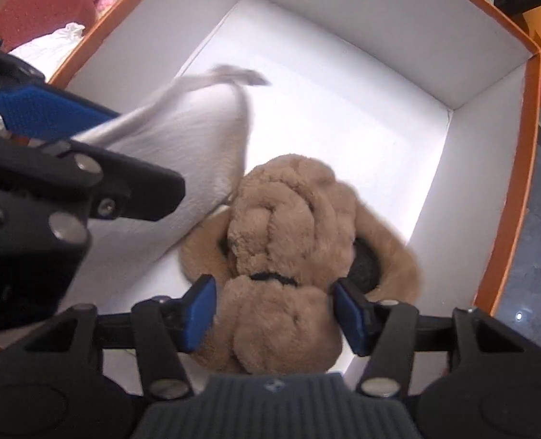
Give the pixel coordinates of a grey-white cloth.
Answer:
(195, 136)

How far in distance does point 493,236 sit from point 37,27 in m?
0.290

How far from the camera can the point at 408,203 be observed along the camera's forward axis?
0.855ft

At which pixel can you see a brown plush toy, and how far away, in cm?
(294, 241), 13.6 cm

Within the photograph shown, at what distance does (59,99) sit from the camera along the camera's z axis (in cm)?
9.2

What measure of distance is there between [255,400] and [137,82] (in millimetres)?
191

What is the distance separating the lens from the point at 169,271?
22.4cm

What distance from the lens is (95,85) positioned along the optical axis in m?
0.150

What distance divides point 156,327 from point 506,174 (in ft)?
0.612

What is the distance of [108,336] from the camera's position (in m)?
0.083

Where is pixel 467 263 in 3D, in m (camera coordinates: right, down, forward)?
(0.103, 0.024, 0.169)

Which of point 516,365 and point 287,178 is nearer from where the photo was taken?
point 516,365

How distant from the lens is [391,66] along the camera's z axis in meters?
0.272

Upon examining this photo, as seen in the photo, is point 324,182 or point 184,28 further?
point 184,28

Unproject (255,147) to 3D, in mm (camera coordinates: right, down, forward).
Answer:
(-10, -50, 249)

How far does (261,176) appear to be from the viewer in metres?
0.173

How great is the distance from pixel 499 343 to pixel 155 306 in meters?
0.090

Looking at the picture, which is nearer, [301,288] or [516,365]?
[516,365]

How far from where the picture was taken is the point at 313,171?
0.164 meters
